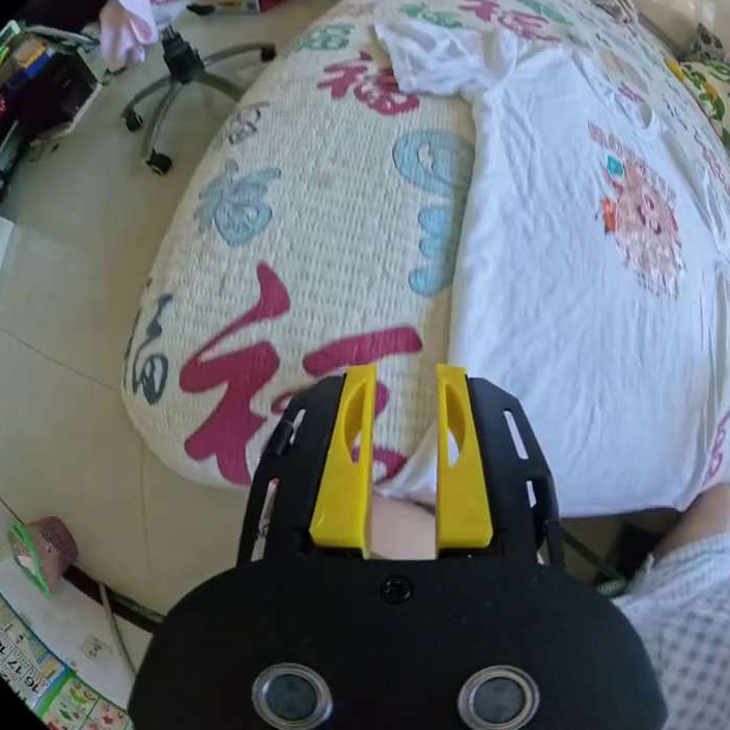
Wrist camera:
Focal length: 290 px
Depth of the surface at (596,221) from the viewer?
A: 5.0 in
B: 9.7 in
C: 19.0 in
B
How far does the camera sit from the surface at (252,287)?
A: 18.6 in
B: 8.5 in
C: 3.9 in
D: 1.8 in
B
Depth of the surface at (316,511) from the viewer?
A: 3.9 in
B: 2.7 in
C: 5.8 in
B
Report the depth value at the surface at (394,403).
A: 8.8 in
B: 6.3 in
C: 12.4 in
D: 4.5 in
A
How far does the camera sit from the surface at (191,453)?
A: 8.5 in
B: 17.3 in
A
